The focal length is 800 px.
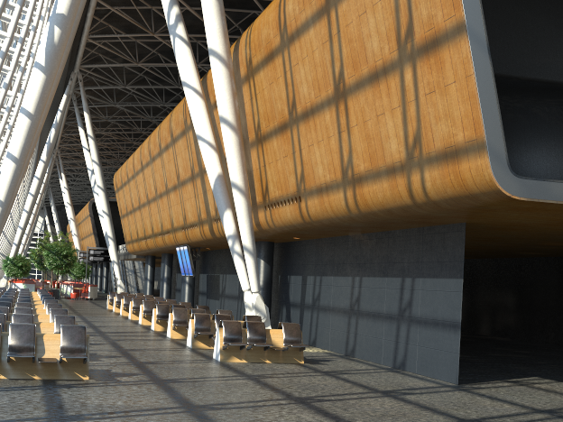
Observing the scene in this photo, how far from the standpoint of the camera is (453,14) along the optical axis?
37.1 ft

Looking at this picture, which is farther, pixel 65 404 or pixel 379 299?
pixel 379 299

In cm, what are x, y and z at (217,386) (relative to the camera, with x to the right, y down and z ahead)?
(-103, 286, 1275)

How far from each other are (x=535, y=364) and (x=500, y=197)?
33.5 ft

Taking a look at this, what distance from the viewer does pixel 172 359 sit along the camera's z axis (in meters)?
16.7

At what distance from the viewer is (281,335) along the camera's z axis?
56.9 ft

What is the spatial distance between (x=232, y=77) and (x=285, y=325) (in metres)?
6.88

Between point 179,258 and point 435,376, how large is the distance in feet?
65.6

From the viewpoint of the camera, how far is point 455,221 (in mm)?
14925

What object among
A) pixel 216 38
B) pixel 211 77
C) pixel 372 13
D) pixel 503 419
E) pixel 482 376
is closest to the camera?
pixel 503 419

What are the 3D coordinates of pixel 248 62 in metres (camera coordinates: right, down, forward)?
(-0.83, -3.65, 20.04)

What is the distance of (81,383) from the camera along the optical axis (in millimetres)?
12197

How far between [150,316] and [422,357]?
47.1 feet

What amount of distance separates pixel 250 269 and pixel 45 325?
7.20m

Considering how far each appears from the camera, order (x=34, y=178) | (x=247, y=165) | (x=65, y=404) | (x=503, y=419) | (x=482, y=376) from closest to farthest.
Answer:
(x=65, y=404) → (x=503, y=419) → (x=482, y=376) → (x=247, y=165) → (x=34, y=178)

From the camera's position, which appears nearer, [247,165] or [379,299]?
[379,299]

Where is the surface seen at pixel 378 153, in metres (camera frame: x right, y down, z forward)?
(1.69, -0.99, 14.15)

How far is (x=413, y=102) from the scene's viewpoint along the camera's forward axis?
41.7 ft

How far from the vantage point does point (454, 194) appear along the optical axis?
39.9 feet

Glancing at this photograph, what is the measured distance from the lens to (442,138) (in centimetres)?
1207

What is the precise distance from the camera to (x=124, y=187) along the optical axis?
44834 mm

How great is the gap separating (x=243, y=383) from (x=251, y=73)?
30.2 ft

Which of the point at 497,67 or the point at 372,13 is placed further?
the point at 497,67
